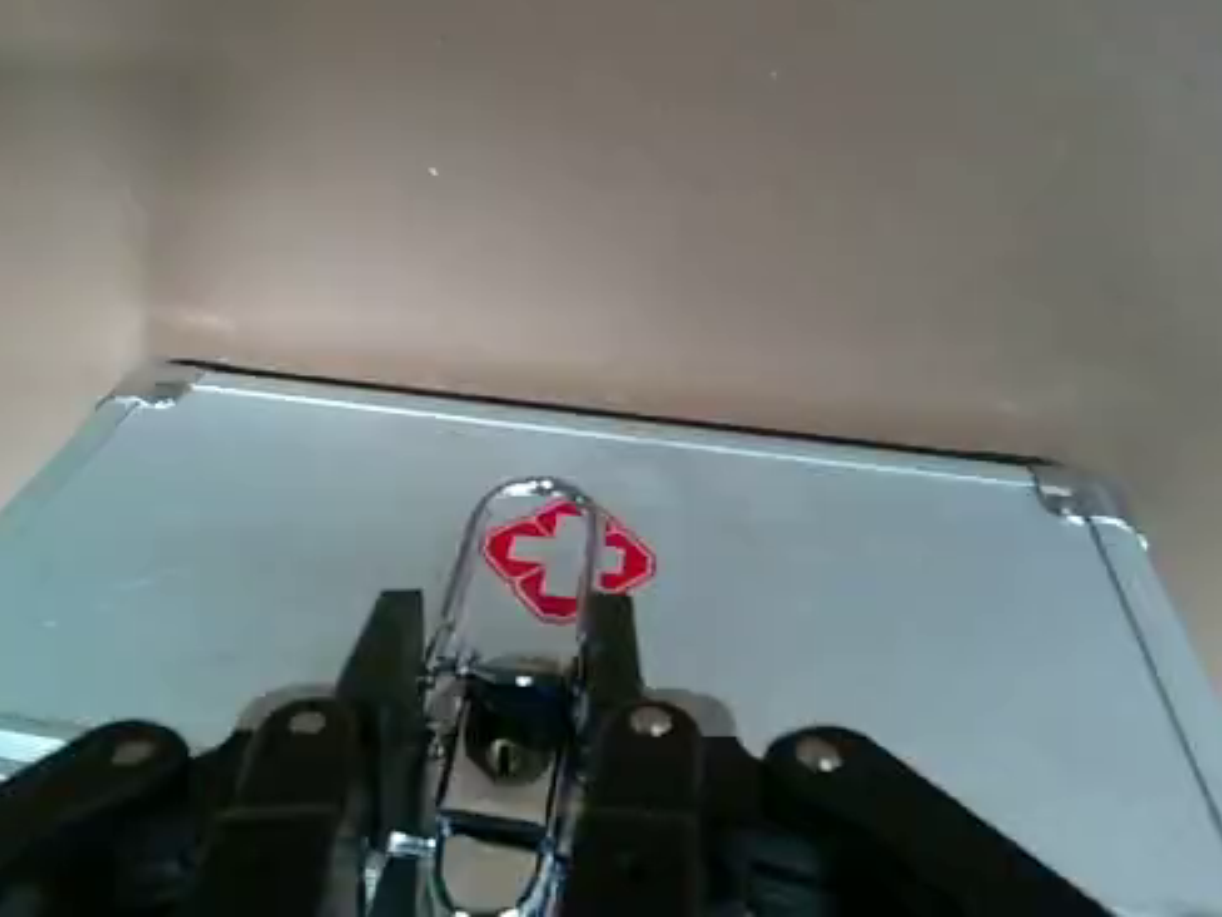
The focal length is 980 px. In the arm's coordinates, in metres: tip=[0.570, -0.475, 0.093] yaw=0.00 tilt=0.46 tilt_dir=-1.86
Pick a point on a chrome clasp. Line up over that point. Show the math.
Chrome clasp: at (504, 700)
Spot straight below the gripper: (508, 644)
Gap right in the picture ≈ 0.002 m
Gap up in the picture ≈ 0.002 m
Picture right, in the arm's axes = (cos(yaw), sin(yaw)) = (cos(0.00), sin(0.00)) = (1.000, 0.000)
Picture up, in the arm's axes = (-sin(yaw), cos(yaw)) = (0.000, 1.000)
Move = gap right * picture right + gap up * picture up = 0.002 * (1.000, 0.000) + 0.002 * (0.000, 1.000) = (0.002, 0.002) m
Goal = tip + move = (0.570, -0.475) + (0.002, 0.002) = (0.572, -0.473) m
Length of the move = sqrt(0.002^2 + 0.002^2) = 0.003 m
Lined up already (within 0.02 m)? 0.003 < 0.02, so yes
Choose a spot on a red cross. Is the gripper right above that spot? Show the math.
Red cross: at (572, 564)
Spot straight below the gripper: (508, 644)
Gap right in the picture ≈ 0.006 m
Gap up in the picture ≈ -0.016 m, ignoring height (the point only appears above the landing spot because of the viewpoint)
Picture right, in the arm's axes = (cos(yaw), sin(yaw)) = (cos(0.00), sin(0.00)) = (1.000, 0.000)
Picture up, in the arm's axes = (-sin(yaw), cos(yaw)) = (0.000, 1.000)
Move = gap right * picture right + gap up * picture up = 0.006 * (1.000, 0.000) + (-0.016) * (0.000, 1.000) = (0.006, -0.016) m
Goal = tip + move = (0.570, -0.475) + (0.006, -0.016) = (0.576, -0.491) m
Length of the move = sqrt(0.006^2 + (-0.016)^2) = 0.017 m
Lined up (within 0.02 m)? 0.017 < 0.02, so yes
